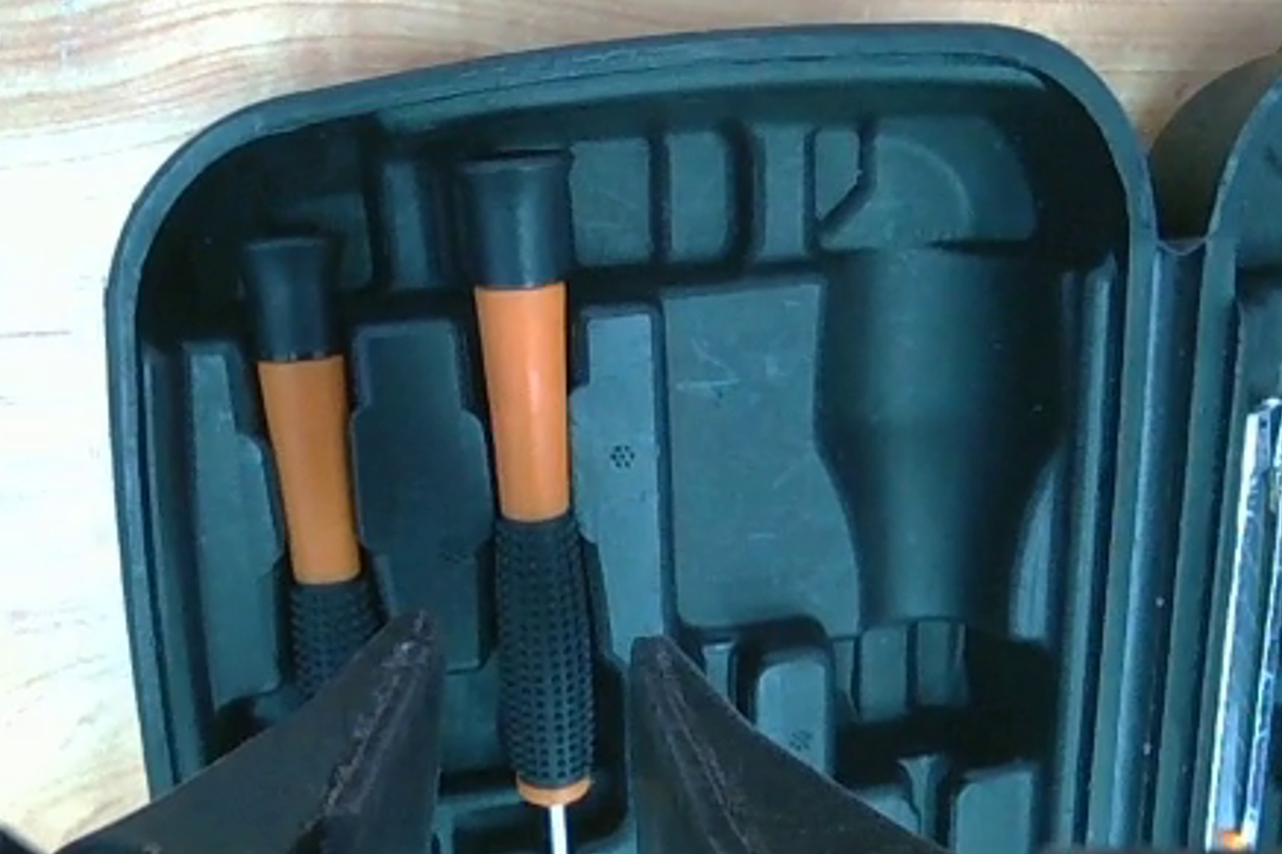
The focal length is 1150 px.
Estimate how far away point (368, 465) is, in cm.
15.8
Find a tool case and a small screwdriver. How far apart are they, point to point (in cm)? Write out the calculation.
Tool case: at (1019, 444), depth ≈ 17.9 cm
Small screwdriver: at (514, 195), depth ≈ 14.5 cm
Gap in the image plane ≈ 8.4 cm
Depth gap = 17.9 − 14.5 = 3.4 cm
Straight-line distance = √(gap in the image plane² + depth gap²) = √(8.4² + 3.4²) = 9.1 cm
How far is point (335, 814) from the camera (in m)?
0.084
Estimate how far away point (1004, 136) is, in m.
0.169
